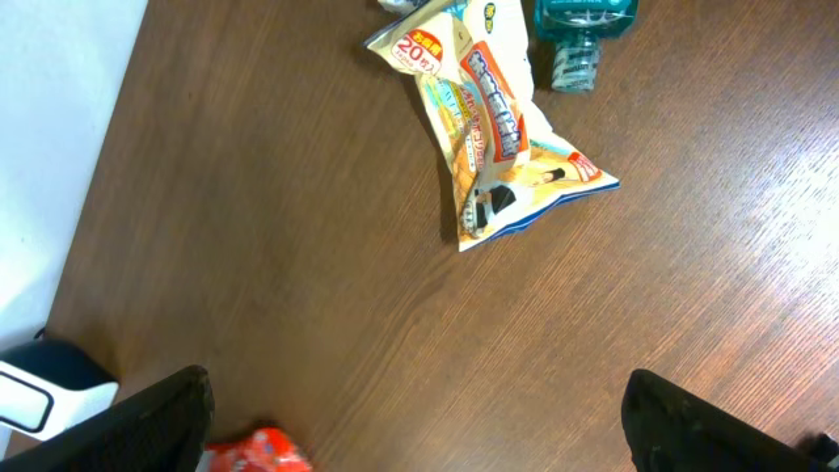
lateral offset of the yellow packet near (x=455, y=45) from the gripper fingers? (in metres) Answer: right by 0.027m
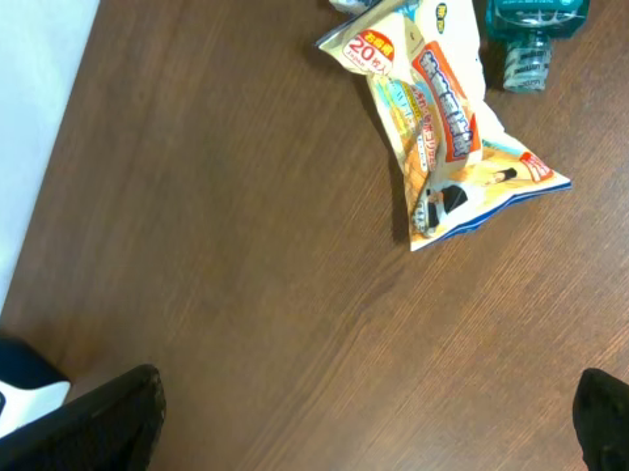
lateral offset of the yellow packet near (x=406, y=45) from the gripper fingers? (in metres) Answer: right by 0.027m
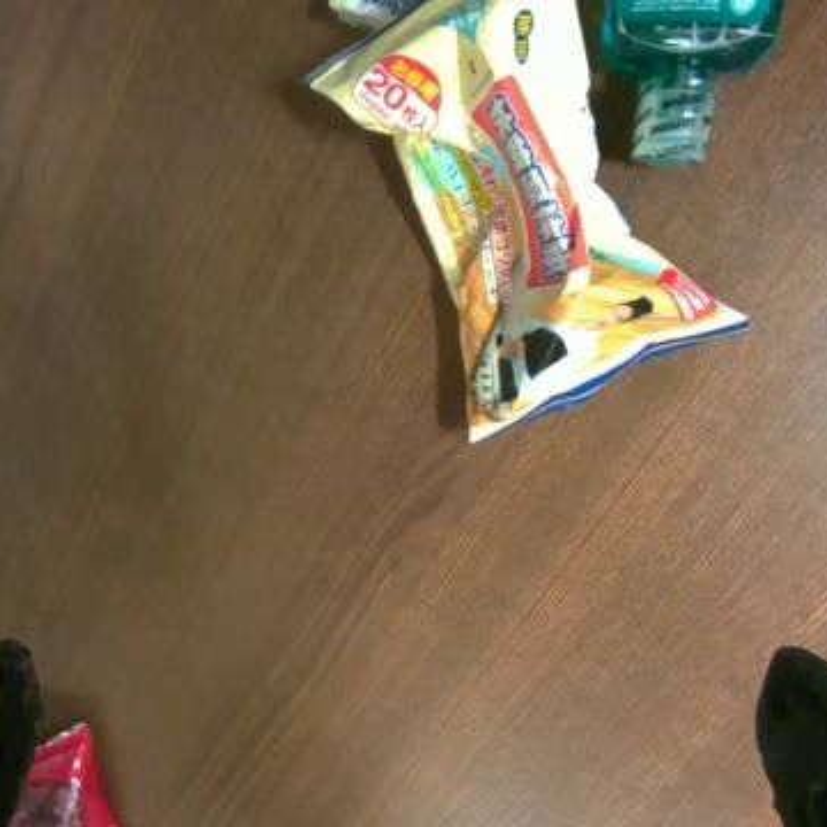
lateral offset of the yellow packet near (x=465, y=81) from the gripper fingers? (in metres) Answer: right by 0.027m
